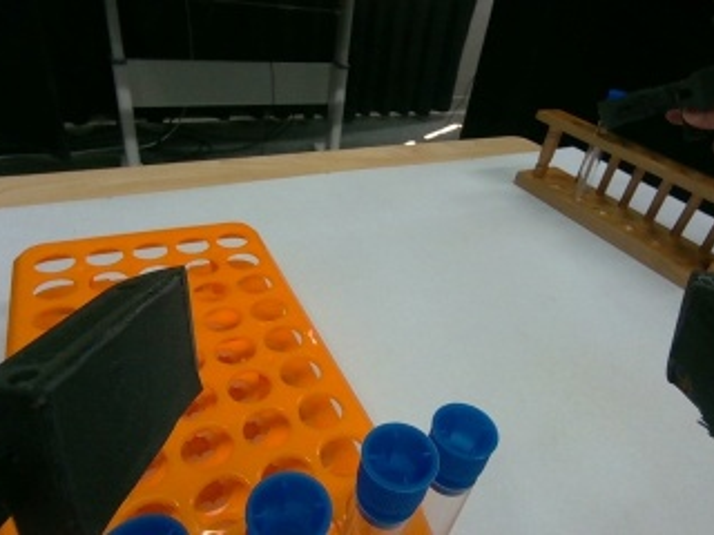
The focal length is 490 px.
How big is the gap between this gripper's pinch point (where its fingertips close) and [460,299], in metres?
0.249

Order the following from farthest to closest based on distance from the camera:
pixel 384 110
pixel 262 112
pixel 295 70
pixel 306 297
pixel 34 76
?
pixel 384 110 > pixel 262 112 > pixel 295 70 > pixel 34 76 > pixel 306 297

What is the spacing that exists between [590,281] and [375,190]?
21.6 centimetres

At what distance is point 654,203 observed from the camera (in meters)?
0.472

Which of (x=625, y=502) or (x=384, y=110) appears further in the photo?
(x=384, y=110)

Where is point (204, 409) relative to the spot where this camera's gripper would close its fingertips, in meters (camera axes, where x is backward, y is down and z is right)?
(-0.087, 0.050, -0.078)

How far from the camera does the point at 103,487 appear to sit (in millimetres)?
65

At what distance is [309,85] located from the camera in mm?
1864

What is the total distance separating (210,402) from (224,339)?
3.2cm

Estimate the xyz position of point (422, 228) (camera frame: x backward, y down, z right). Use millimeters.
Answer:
(-433, -35, 60)

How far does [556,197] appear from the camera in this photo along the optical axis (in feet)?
1.648

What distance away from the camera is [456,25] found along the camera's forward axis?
252.4 centimetres

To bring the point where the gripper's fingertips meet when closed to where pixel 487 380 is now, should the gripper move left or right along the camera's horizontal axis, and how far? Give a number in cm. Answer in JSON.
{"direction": "right", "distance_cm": 6.3}

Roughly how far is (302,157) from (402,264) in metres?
0.253

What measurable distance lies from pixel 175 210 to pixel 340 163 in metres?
0.227

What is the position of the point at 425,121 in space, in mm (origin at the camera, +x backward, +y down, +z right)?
(-2690, -817, 383)

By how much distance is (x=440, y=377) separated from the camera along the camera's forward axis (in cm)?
28.7

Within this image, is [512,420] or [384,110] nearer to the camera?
[512,420]

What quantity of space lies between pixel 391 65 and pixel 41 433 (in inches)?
103.96

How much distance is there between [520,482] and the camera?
0.775 ft

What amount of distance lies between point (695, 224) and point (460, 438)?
1.763ft

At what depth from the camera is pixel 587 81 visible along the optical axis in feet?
3.846

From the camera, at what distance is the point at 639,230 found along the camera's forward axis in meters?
0.460

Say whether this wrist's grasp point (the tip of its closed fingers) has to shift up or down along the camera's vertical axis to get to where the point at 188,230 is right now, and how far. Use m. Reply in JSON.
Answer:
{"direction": "up", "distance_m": 0.030}

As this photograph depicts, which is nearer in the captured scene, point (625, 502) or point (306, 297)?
point (625, 502)

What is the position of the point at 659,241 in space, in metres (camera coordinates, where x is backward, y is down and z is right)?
(-0.445, -0.025, 0.289)

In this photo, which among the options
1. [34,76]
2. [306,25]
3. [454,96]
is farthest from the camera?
[454,96]
